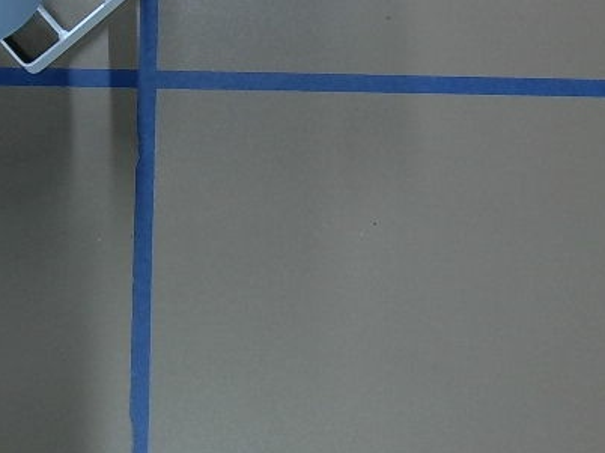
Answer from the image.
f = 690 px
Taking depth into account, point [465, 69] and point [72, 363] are 268 mm apart.
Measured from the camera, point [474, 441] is 392 mm away.
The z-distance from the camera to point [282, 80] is 379 mm.
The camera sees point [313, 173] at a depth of 381 mm.
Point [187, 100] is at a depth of 372 mm.
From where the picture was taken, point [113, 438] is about 364 mm away.
